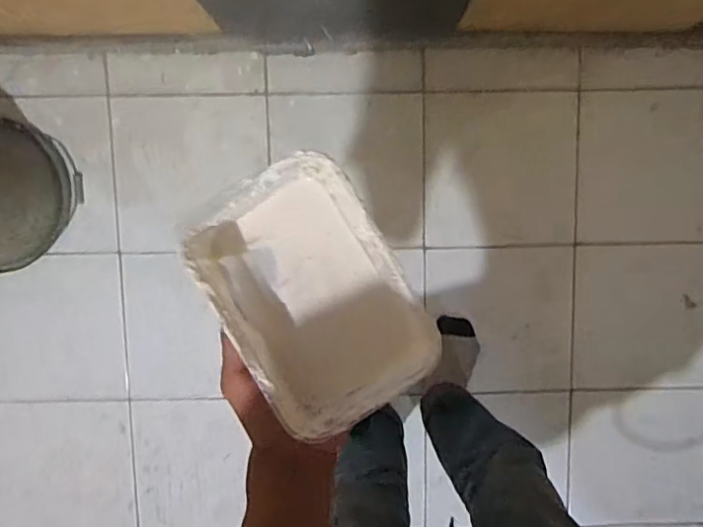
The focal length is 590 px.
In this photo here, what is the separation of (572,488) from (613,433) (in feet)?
0.476

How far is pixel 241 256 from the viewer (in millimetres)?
433

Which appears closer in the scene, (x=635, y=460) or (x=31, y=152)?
(x=31, y=152)

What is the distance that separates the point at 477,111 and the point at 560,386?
591mm

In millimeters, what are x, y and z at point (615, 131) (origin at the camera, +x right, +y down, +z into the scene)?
(520, -260, 1149)

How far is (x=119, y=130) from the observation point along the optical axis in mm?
1155

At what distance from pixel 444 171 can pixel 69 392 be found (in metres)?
0.871

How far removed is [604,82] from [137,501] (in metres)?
1.245

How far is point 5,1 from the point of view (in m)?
0.892

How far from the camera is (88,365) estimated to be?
120.7 cm

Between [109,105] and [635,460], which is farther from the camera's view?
[635,460]

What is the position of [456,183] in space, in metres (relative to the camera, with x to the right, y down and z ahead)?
(0.210, -0.160, 1.174)

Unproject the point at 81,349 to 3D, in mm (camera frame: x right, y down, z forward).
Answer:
(-536, 172, 1203)

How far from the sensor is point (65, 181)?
114.8 centimetres

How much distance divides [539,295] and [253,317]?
90.6cm

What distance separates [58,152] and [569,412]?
1136mm

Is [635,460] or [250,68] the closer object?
[250,68]

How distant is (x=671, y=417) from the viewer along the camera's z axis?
4.073 ft

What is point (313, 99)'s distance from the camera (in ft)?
3.697

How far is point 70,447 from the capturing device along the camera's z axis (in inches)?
47.89

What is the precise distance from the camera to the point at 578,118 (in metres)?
1.148
